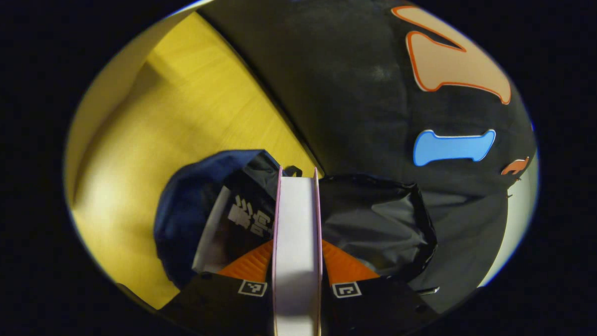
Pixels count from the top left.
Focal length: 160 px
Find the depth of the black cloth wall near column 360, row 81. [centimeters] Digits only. 21.6
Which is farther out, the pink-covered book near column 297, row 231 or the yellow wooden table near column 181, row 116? yellow wooden table
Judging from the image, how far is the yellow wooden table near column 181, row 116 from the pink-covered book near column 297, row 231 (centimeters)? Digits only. 25.3
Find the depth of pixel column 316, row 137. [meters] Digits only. 0.390
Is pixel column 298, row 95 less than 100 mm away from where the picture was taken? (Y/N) N.
